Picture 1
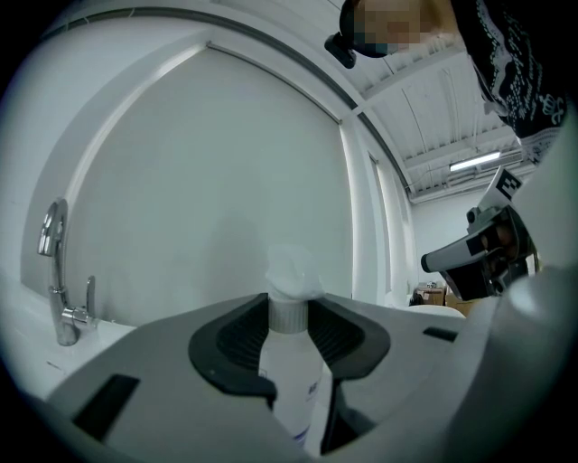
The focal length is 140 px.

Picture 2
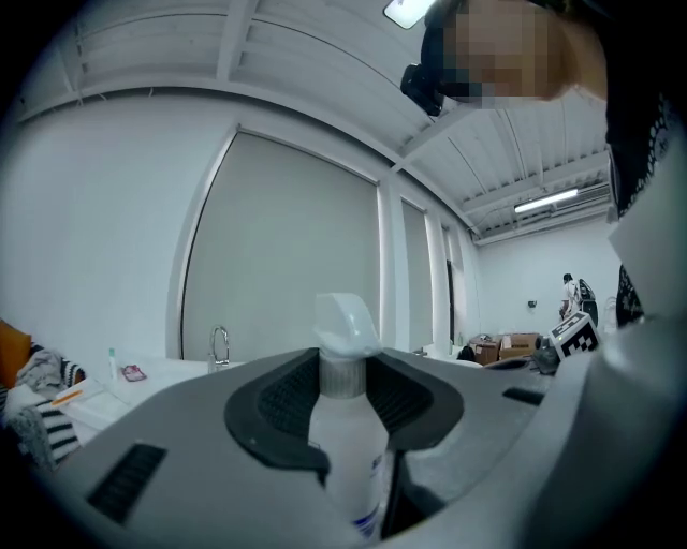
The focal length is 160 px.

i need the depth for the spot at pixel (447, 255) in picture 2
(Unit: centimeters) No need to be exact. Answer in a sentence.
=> Looking through the camera, the spot at pixel (447, 255) in picture 2 is about 258 cm away.
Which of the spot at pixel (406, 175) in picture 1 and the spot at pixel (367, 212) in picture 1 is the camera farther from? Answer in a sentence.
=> Of the spot at pixel (406, 175) in picture 1 and the spot at pixel (367, 212) in picture 1, the more remote from the camera is the spot at pixel (406, 175) in picture 1.
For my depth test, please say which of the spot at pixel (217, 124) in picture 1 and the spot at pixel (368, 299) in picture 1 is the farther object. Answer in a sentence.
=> For the spot at pixel (217, 124) in picture 1 versus the spot at pixel (368, 299) in picture 1, the deeper object is the spot at pixel (368, 299) in picture 1.
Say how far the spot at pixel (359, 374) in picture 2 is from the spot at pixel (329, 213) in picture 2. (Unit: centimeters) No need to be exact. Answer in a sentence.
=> The vector from the spot at pixel (359, 374) in picture 2 to the spot at pixel (329, 213) in picture 2 has a length of 140 cm.
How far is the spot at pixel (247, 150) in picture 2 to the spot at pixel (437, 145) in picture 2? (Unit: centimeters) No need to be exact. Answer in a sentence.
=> The straight-line distance between the spot at pixel (247, 150) in picture 2 and the spot at pixel (437, 145) in picture 2 is 203 cm.
